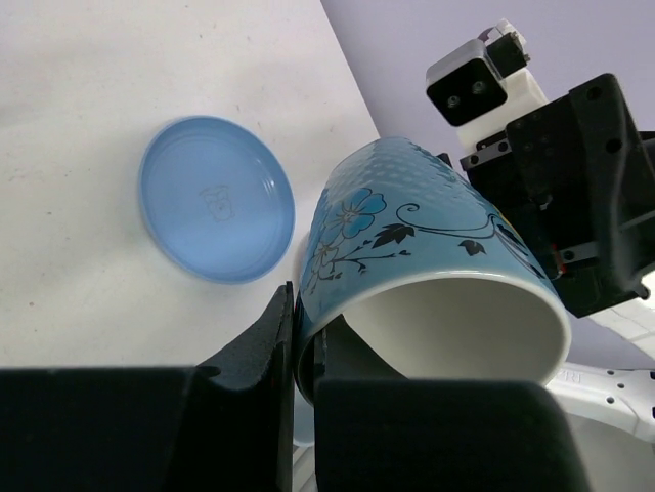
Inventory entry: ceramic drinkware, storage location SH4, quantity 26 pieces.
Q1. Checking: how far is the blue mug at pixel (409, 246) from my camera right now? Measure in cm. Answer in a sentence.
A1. The blue mug at pixel (409, 246) lies at roughly 10.6 centimeters from the camera.

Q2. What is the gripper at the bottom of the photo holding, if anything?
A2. It is holding a light blue mug decorated with flowers and leaves.

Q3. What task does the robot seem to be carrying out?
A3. It seems to be picking up and moving a mug, perhaps to put it on the blue plate.

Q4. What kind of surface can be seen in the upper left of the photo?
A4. A white tabletop with small specks

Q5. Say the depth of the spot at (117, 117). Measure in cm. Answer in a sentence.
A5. From where the picture was taken, the spot at (117, 117) is about 42.2 centimeters away.

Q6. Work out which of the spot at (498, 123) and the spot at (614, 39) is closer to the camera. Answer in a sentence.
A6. The nearer to the camera, of the spot at (498, 123) and the spot at (614, 39), is the spot at (498, 123).

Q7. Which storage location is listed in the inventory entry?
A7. The storage location listed is SH4.

